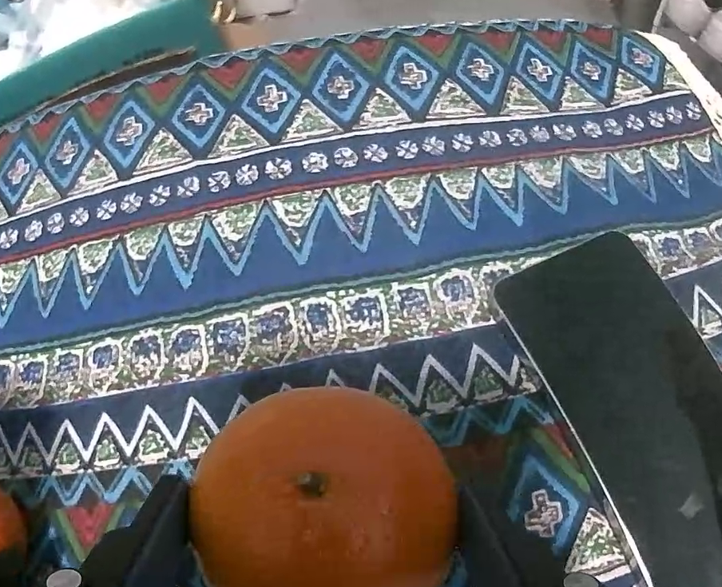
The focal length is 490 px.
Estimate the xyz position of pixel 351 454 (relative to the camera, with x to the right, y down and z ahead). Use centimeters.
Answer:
(-0.2, 3.3, 9.7)

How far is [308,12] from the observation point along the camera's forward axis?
999 mm

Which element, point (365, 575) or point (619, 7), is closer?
point (365, 575)

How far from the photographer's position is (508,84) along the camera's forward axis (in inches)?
9.29

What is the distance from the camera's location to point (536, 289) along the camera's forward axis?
0.593 feet

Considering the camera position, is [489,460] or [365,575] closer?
[365,575]

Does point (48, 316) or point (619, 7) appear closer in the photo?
point (48, 316)

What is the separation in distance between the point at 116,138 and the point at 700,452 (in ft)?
0.957

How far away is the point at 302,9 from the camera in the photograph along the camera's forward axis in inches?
39.64

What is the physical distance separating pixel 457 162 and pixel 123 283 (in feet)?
0.521

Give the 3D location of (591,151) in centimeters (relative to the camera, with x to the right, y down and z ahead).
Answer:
(11.6, -7.4, 22.3)

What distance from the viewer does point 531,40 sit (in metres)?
0.245

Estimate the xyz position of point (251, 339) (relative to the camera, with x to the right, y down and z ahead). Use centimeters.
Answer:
(-4.1, 1.7, 18.3)

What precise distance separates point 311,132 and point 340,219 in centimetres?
5.0

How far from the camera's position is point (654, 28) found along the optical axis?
0.753 meters

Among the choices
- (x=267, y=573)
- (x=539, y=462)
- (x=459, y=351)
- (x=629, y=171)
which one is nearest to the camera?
(x=267, y=573)

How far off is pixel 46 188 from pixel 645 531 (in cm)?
30.2

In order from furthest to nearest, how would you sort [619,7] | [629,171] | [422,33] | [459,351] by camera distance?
[619,7]
[422,33]
[629,171]
[459,351]

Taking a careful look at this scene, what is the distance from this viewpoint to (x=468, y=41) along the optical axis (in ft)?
0.792

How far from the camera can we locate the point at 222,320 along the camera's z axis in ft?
0.614

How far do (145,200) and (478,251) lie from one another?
150mm

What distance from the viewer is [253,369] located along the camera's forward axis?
178 millimetres

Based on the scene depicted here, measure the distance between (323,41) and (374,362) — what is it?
0.175 meters
